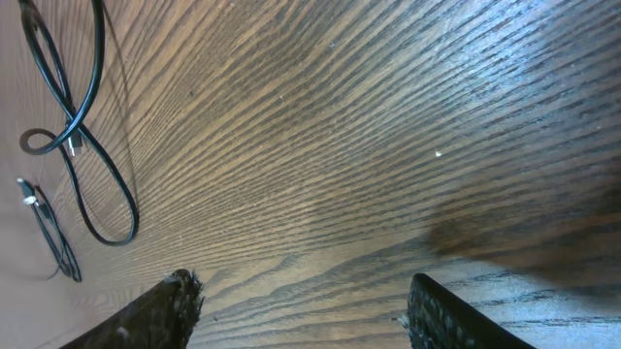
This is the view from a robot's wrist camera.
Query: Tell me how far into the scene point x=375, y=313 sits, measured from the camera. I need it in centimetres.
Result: 13.4 centimetres
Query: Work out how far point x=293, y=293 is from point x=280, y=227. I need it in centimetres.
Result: 3.9 centimetres
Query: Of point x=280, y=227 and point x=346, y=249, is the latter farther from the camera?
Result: No
